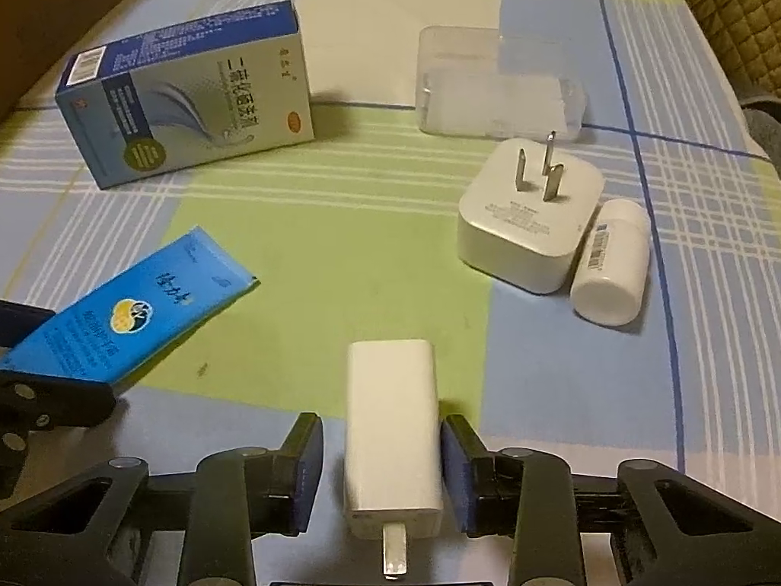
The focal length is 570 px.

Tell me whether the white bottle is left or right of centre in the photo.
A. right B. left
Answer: A
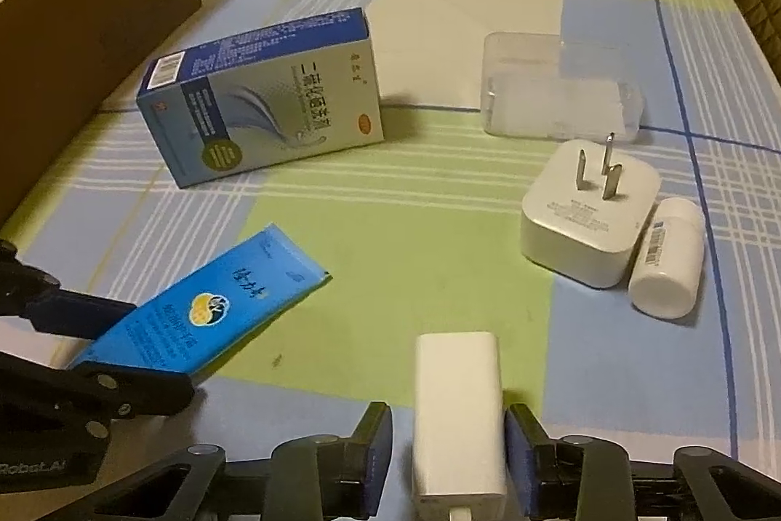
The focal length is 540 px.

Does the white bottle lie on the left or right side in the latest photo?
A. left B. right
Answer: B
